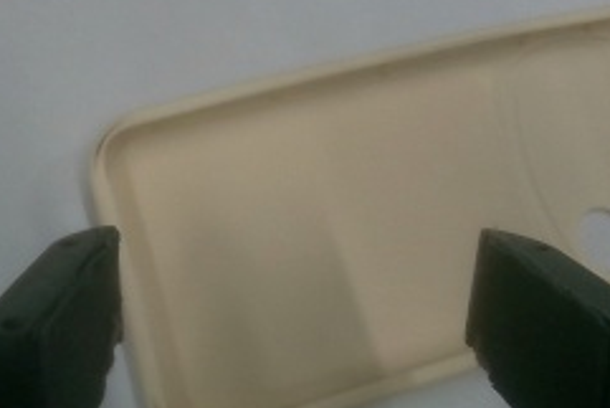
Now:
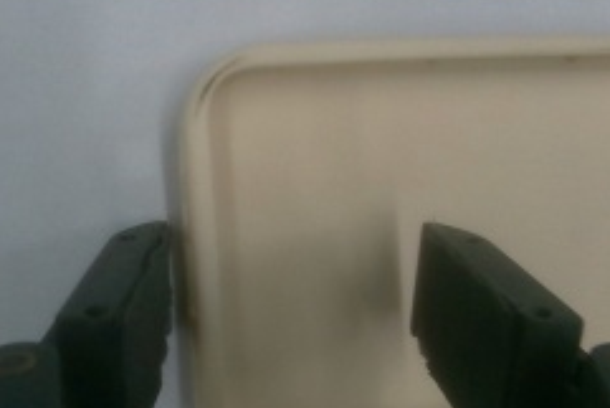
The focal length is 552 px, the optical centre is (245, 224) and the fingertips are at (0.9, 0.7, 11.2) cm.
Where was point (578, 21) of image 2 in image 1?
[379, 45]
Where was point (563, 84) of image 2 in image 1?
[384, 92]
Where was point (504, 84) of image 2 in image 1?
[339, 102]
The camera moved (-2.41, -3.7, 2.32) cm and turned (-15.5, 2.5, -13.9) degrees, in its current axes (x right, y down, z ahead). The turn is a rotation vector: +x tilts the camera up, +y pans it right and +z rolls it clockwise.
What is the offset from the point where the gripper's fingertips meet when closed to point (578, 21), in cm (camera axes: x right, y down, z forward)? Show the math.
In image 1: (379, 45)
Lens distortion: small
Without the rotation = (379, 45) rotated by (15.5, -2.5, 13.9) degrees = (432, -94)
Shift in x = 432 - 578 = -146 px
Pixels from centre = 432 - 245 = 187 px
Depth = (focal length * move right - pixels from centre * move ahead) / shift = (552 * (-2.41) - 187 * 2.32) / (-146) = (-1330.32 - 433.84) / (-146) = -1764.16 / (-146) = 12.1 cm
Right of the camera = (x - centre x) * depth / focal length = (578 - 245) * 12.1 / 552 = 7.3 cm
Down from the camera = (y - centre y) * depth / focal length = (21 - 224) * 12.1 / 552 = -4.4 cm
Offset = (right, down, depth) - fingertips = (7.3, -4.4, 12.1) - (0.9, 0.7, 11.2) = (6.4, -5.1, 0.9) cm
Between the fingers? no
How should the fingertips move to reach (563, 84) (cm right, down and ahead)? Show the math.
In image 1: (384, 92)
Lens distortion: small
Without the rotation = (384, 92) rotated by (15.5, -2.5, 13.9) degrees = (420, -37)
Shift in x = 420 - 563 = -143 px
Pixels from centre = 420 - 245 = 175 px
Depth = (focal length * move right - pixels from centre * move ahead) / shift = (552 * (-2.41) - 175 * 2.32) / (-143) = (-1330.32 - 406) / (-143) = -1736.32 / (-143) = 12.1 cm
Right of the camera = (x - centre x) * depth / focal length = (563 - 245) * 12.1 / 552 = 7.0 cm
Down from the camera = (y - centre y) * depth / focal length = (84 - 224) * 12.1 / 552 = -3.1 cm
Offset = (right, down, depth) - fingertips = (7.0, -3.1, 12.1) - (0.9, 0.7, 11.2) = (6.1, -3.8, 0.9) cm
Between the fingers? no
